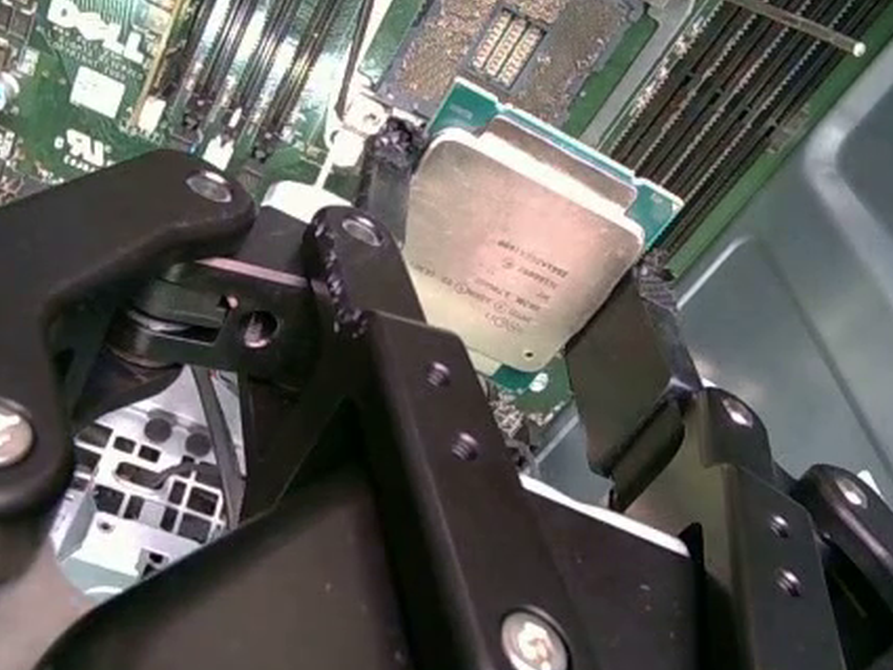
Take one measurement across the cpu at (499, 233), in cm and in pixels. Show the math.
True size ≈ 4.2 cm
Edge pixels: (407, 180), (607, 295)
Apparent size = √((607 − 407)² + (295 − 180)²) = 231 px
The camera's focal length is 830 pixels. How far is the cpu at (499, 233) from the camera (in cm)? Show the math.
Distance from the camera = focal length × true size / apparent size = 830 × 4.2 / 231 = 15.1 cm
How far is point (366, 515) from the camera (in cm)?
7.6
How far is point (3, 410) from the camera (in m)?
0.063
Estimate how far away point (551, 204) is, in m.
0.141
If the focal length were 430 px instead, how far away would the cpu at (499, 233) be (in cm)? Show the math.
Distance from the camera = focal length × true size / apparent size = 430 × 4.2 / 231 = 7.8 cm
